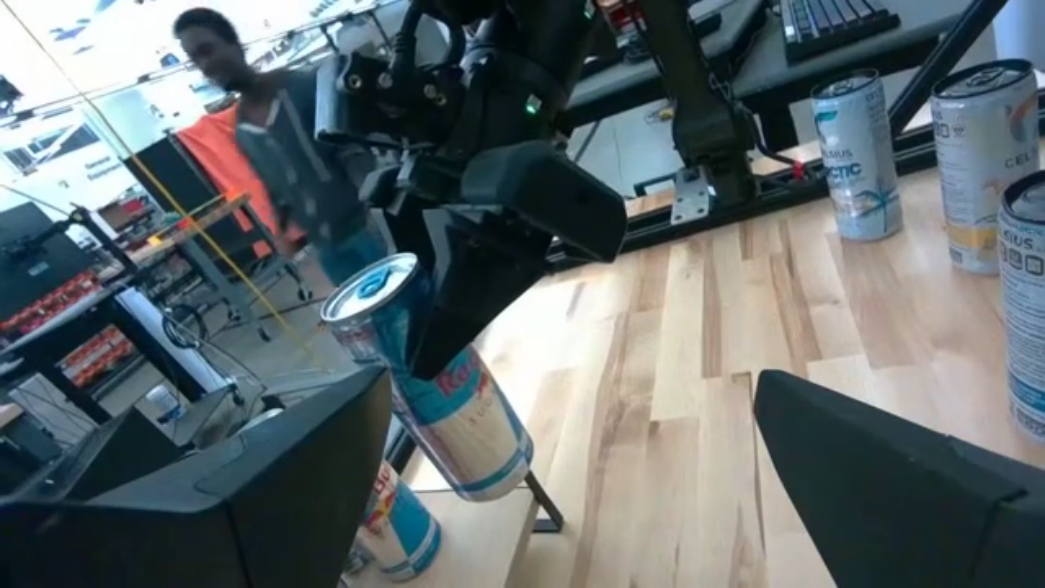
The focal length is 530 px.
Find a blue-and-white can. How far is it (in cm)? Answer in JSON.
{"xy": [454, 414], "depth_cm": 25.8}
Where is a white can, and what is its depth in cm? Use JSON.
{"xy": [1018, 218], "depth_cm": 24.8}
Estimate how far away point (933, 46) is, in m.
0.762
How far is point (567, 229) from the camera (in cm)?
19.3
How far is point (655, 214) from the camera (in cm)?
76.2
